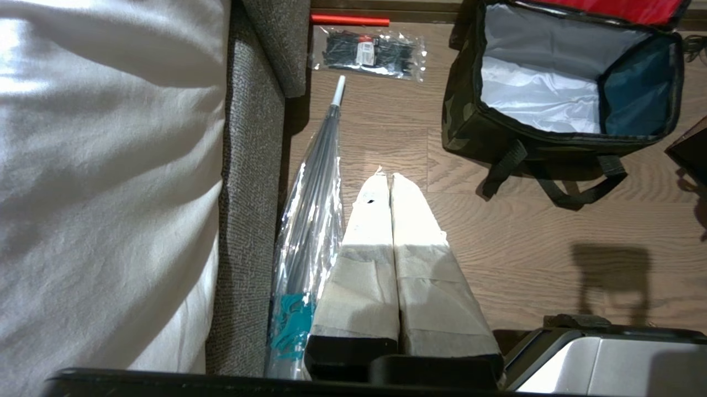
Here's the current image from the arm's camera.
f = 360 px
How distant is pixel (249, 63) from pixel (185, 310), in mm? They're about 271 millimeters apart.
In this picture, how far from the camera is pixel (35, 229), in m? Around 0.153 meters.
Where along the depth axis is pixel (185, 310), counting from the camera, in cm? 27.4 centimeters from the camera.
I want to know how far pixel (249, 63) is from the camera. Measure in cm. Depth: 39.9 centimeters.
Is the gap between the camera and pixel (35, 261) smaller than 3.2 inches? no
